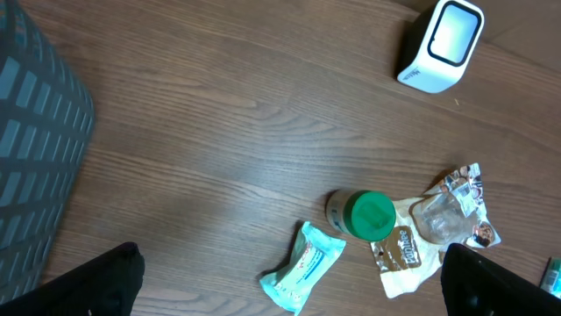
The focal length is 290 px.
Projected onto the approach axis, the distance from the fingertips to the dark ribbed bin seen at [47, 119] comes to 168 millimetres.
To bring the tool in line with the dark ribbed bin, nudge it left.
